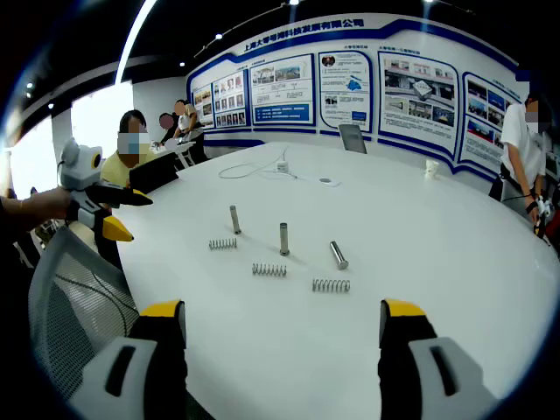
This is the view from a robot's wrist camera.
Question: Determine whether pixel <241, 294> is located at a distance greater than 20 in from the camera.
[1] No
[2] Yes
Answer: 1

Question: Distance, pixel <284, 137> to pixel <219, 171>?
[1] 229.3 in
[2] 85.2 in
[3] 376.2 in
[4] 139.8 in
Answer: 2

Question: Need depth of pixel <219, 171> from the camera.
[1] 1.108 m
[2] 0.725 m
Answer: 2

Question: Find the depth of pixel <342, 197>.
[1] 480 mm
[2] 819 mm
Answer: 1

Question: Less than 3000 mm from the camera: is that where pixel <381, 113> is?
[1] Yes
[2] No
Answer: 1

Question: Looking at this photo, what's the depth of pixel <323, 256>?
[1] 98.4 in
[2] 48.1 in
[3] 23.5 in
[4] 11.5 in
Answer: 4

